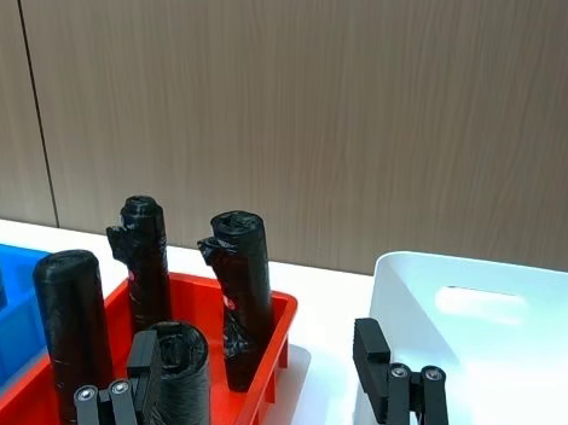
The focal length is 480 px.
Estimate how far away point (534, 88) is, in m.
0.495
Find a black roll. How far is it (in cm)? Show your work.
Pixel: (67, 277)
Edge pixels: (48, 352), (108, 344)
Size in the image = sqrt((108 - 48)^2 + (352 - 344)^2) = 61 px
Physical size: about 4.2 cm
Distance from the camera = focal length * physical size / size in the image = 480 * 4.2 / 61 = 33.0 cm
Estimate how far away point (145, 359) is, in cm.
14.6
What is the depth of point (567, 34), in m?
0.470
